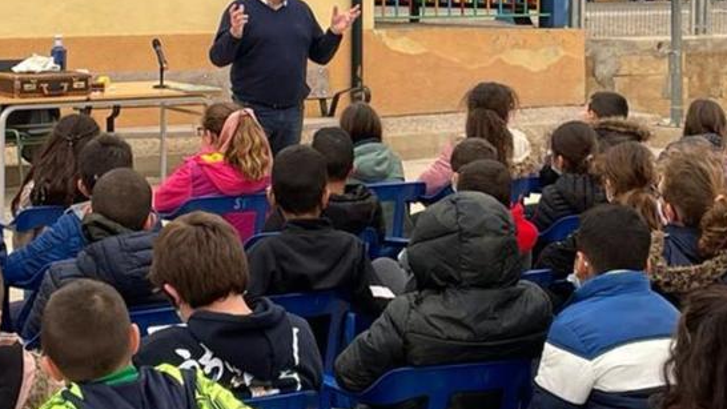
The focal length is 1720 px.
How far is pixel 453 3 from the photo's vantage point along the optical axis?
15591mm

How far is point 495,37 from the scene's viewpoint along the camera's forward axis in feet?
49.5

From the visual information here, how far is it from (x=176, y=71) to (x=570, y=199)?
7.29 meters

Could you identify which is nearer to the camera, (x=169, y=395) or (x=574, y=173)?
(x=169, y=395)

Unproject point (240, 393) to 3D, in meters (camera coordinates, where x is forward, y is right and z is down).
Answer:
(3.79, -0.27, 0.42)

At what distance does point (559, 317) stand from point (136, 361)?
3.14 ft

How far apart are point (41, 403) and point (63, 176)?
2931 mm

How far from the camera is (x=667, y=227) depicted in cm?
513

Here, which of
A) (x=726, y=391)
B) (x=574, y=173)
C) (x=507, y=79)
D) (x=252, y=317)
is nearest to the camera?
(x=726, y=391)

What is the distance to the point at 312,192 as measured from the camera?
5.03 m

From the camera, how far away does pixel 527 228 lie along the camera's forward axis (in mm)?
5739

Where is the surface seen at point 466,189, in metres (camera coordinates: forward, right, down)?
(5.29, 0.32, -0.05)

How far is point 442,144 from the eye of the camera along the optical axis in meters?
13.7

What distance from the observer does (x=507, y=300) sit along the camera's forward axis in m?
4.17

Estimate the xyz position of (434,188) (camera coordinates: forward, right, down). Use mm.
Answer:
(7032, 292, -65)

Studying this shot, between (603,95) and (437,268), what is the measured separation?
4.14 meters

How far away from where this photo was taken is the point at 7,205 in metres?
10.8

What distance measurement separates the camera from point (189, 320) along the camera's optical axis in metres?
3.80

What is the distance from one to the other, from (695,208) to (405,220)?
223 cm

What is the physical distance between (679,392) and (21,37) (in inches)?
394

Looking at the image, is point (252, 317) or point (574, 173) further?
point (574, 173)

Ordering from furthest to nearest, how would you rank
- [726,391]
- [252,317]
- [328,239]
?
1. [328,239]
2. [252,317]
3. [726,391]

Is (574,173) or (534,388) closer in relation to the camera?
(534,388)
